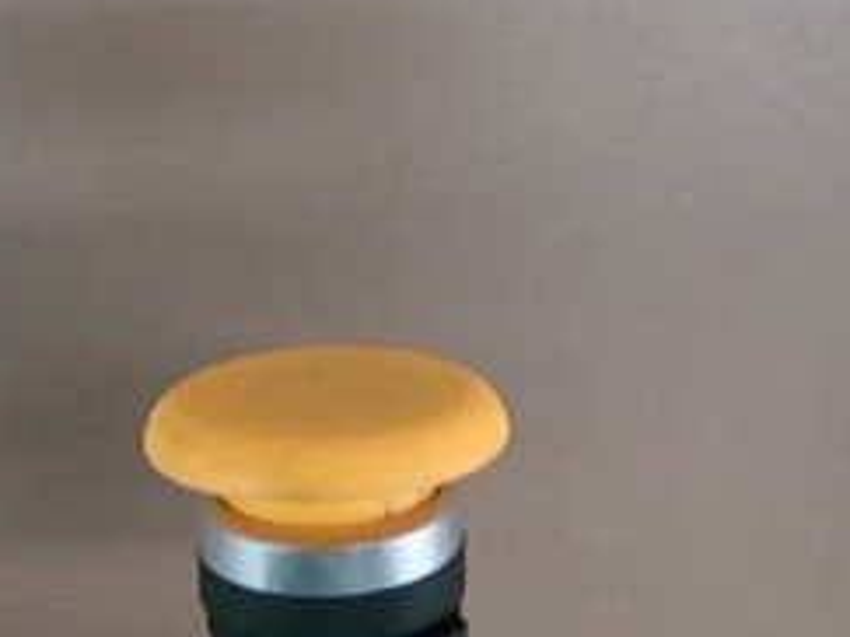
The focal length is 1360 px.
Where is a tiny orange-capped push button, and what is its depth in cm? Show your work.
Pixel: (316, 442)
Endpoints: (145, 446), (501, 446)
Span in pixels = 501 - 145 = 356 px
Real span ≈ 3.7 cm
Depth = focal length * real span / span in pixels = 1360 * 3.7 / 356 = 14.1 cm
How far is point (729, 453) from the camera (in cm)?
34.0
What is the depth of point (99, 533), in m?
0.347
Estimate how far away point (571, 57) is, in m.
0.320
